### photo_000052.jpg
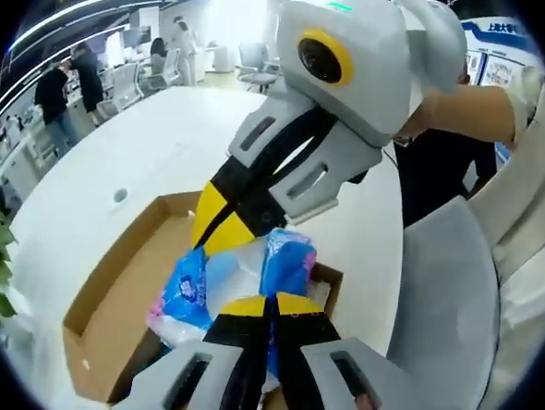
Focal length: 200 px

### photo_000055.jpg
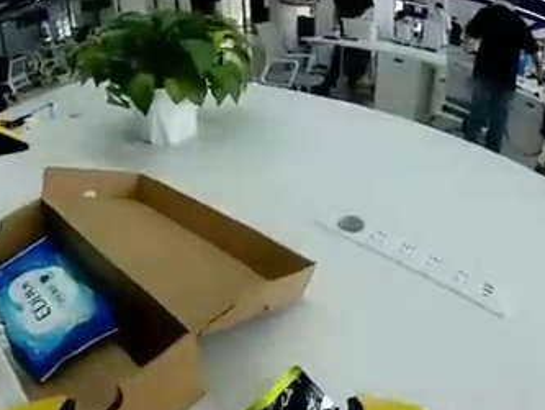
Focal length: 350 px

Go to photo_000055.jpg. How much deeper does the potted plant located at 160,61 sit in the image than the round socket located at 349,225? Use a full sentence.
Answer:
The camera's distance to the potted plant located at 160,61 is greater than its distance to the round socket located at 349,225 by 11.1 cm.
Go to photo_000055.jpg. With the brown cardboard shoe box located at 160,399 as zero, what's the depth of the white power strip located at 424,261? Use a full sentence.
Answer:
The difference in camera distance, the white power strip located at 424,261 minus the brown cardboard shoe box located at 160,399, is 21.2 cm.
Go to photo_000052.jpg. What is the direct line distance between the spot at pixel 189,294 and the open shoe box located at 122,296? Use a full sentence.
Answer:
The real-world distance between the spot at pixel 189,294 and the open shoe box located at 122,296 is approximately 19.6 cm.
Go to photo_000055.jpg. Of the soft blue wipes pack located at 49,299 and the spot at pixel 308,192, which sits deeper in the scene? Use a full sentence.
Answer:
Measured from the camera, the farther of the soft blue wipes pack located at 49,299 and the spot at pixel 308,192 is the spot at pixel 308,192.
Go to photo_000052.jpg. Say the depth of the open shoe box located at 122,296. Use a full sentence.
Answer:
The scene depth at the open shoe box located at 122,296 is 19.1 cm.
